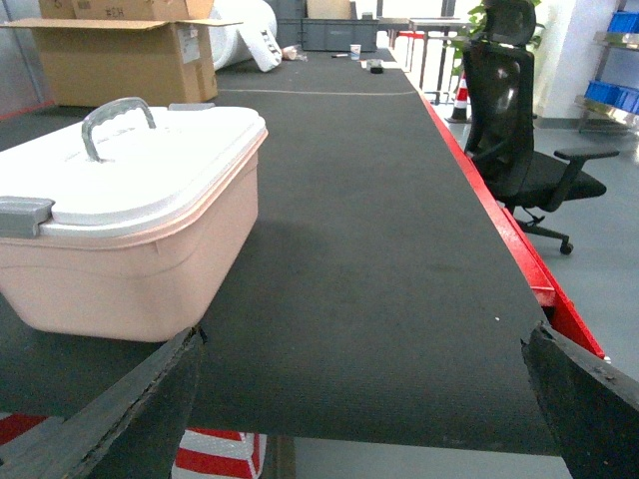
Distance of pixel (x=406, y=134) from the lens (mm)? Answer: Looks like 1049 millimetres.
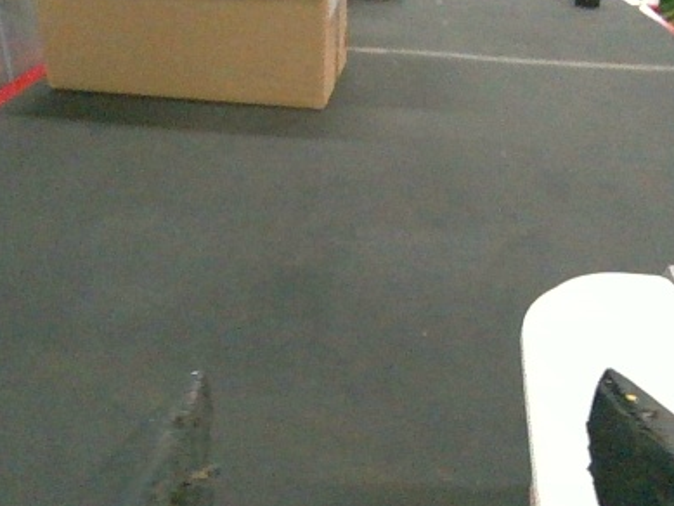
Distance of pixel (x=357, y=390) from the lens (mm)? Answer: Looks like 555 millimetres.
